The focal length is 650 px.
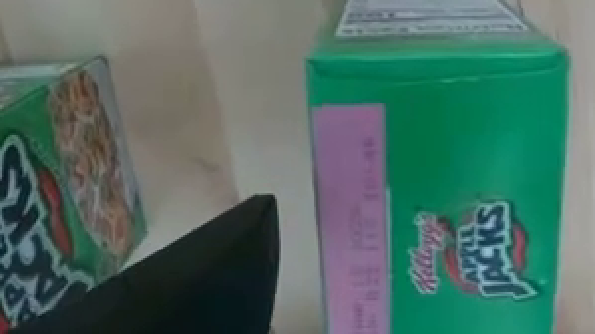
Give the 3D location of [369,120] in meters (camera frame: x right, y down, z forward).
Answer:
(0.012, -0.008, 0.107)

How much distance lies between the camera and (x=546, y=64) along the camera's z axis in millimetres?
99

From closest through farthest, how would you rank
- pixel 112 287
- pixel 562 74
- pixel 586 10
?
pixel 112 287
pixel 562 74
pixel 586 10

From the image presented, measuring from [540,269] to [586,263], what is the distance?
150 millimetres

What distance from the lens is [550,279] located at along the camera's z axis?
0.114 m

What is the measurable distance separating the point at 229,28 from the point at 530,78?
0.144 m

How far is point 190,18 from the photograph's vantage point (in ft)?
0.742

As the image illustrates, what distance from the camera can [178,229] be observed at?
26.1 cm

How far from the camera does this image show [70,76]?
213mm

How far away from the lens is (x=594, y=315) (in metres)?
0.254

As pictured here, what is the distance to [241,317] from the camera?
93 millimetres

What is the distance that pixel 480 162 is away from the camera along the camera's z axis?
107 millimetres

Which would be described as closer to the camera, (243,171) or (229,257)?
(229,257)

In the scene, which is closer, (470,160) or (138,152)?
(470,160)

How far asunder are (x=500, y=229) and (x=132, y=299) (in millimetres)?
65

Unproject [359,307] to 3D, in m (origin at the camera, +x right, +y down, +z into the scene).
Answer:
(0.012, 0.026, 0.121)

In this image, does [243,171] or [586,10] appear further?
[243,171]

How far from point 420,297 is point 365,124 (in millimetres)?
35

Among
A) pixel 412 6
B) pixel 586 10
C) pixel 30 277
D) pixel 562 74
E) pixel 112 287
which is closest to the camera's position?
pixel 112 287

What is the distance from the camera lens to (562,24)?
0.687 feet

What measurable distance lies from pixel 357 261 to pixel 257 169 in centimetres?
13.2

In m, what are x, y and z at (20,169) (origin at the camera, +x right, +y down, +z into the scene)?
(-0.071, 0.000, 0.181)
